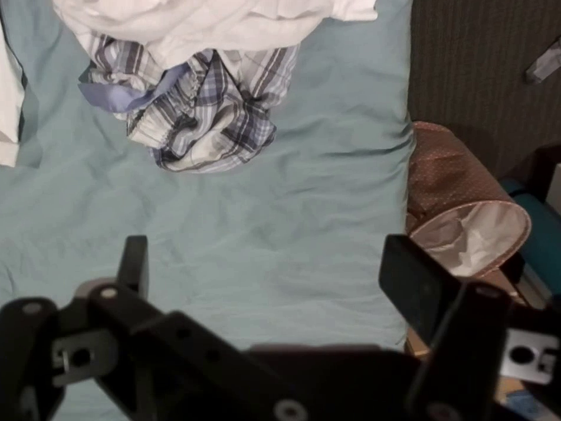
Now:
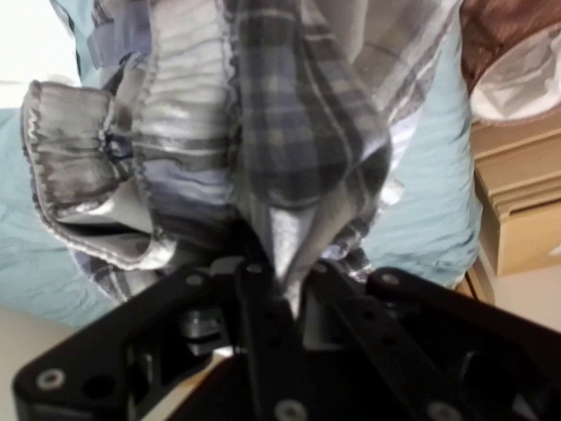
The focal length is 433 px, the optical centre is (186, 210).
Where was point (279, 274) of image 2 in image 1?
moved
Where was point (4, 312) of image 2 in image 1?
out of view
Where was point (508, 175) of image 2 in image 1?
hidden
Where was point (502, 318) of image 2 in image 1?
on the gripper
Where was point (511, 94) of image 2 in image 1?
hidden
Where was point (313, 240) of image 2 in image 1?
moved
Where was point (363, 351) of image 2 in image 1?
on the gripper
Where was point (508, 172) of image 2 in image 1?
hidden
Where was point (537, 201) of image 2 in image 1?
hidden
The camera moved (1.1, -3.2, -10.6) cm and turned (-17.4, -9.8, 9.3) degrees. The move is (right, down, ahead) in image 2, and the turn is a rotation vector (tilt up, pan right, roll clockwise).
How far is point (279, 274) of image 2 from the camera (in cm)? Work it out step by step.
Match in image 1: it moved, so can't triangulate
Depth ≈ 12.4 cm
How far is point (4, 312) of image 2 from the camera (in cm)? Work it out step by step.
Match in image 1: out of view, so can't triangulate
Depth ≈ 194.9 cm
